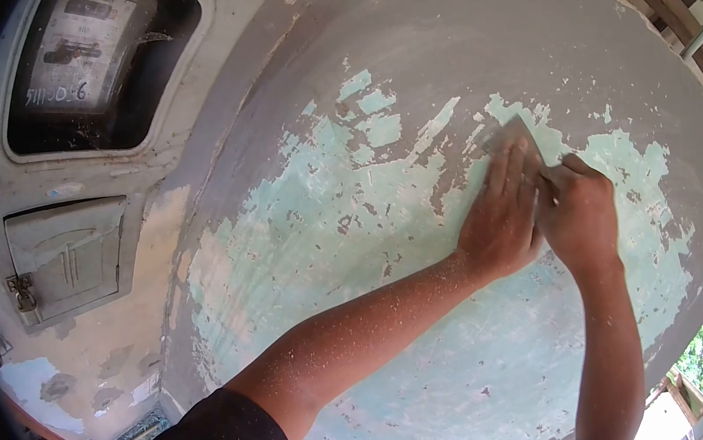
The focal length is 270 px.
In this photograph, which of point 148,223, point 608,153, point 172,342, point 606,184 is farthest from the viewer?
point 172,342

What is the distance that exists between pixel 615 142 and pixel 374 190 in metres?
0.381

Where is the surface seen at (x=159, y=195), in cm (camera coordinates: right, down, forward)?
(-36.8, -4.4, 41.9)

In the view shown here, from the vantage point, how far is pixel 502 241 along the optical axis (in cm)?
28.2

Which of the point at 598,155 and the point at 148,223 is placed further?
the point at 148,223

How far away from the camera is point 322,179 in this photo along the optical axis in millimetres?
418

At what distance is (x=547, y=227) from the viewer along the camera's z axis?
0.221m

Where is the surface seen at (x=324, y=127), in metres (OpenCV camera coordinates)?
(-0.044, -0.143, 0.405)

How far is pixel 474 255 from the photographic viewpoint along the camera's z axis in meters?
0.299

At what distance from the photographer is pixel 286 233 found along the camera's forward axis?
0.457 meters

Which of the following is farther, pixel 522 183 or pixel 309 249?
pixel 309 249

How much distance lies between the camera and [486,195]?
0.301 metres

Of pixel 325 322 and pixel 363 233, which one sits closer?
pixel 325 322

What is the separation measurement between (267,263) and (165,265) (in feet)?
1.102

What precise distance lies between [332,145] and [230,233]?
28.1 centimetres

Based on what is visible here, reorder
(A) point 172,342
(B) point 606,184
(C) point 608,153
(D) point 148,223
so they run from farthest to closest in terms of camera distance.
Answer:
1. (A) point 172,342
2. (D) point 148,223
3. (C) point 608,153
4. (B) point 606,184

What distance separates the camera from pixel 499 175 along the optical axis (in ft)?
0.948

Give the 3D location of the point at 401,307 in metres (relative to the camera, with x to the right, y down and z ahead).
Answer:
(0.050, 0.091, 0.269)

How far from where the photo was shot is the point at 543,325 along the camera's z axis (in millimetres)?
309

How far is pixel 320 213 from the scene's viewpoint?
428 mm

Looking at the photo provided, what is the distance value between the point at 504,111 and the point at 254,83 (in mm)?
426

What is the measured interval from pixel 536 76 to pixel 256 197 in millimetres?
502

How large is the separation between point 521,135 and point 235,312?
2.085ft
